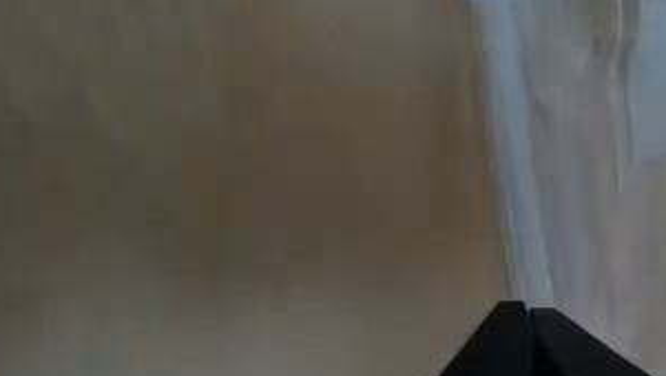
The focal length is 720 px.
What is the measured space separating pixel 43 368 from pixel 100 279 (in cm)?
1.5

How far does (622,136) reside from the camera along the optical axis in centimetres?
11.9

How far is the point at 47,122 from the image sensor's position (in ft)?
0.334

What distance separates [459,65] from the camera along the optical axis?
10.9 cm

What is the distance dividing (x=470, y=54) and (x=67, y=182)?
0.060 meters

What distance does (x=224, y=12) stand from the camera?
0.101 metres

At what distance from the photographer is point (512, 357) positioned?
0.263 ft

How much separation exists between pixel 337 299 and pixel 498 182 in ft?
0.106

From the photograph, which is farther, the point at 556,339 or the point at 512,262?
the point at 512,262

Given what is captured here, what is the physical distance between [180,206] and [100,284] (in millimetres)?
16

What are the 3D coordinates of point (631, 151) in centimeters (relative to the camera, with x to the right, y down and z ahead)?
(5.3, -0.7, 12.0)

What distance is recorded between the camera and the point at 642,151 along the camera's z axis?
12.0cm

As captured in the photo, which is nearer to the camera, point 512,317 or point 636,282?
point 512,317

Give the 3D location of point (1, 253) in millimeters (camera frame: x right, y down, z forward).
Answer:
(-43, 9, 105)

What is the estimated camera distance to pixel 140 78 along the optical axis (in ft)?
0.334

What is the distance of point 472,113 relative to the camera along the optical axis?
11.1 cm

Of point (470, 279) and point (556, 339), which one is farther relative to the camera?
point (470, 279)

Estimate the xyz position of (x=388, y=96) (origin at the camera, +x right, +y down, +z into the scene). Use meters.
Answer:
(0.009, -0.014, 0.108)

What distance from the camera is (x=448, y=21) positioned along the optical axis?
0.350ft
